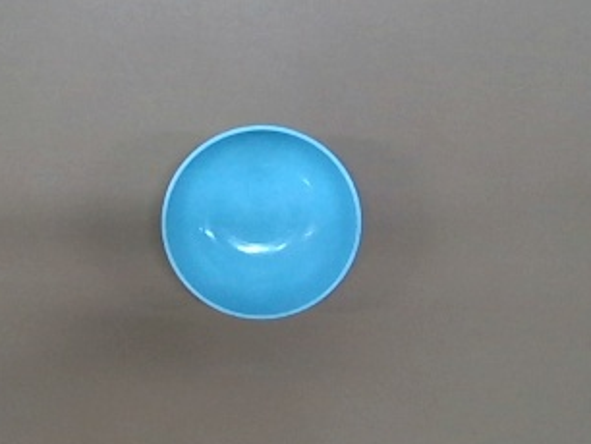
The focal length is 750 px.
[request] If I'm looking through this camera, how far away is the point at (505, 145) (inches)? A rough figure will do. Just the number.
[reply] 22
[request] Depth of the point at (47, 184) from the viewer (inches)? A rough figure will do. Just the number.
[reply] 21
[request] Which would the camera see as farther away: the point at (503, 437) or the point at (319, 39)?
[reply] point at (503, 437)
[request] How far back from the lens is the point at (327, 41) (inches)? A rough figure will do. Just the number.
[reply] 21
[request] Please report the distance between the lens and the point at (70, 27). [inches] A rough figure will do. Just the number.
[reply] 20
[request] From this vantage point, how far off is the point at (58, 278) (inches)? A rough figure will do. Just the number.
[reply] 22
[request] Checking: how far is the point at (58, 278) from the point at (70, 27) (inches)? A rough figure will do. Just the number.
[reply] 7
